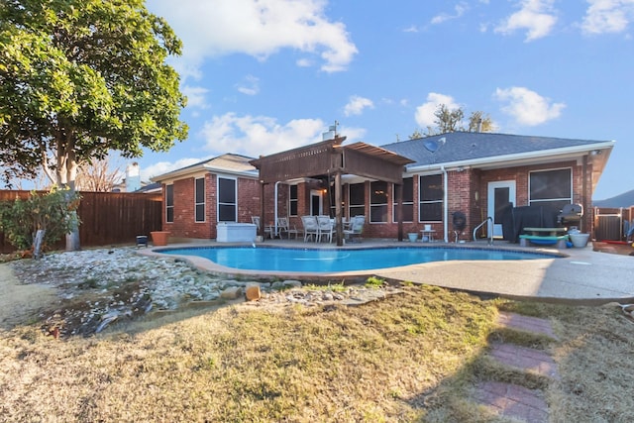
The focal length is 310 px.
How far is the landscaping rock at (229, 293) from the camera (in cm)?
331.1
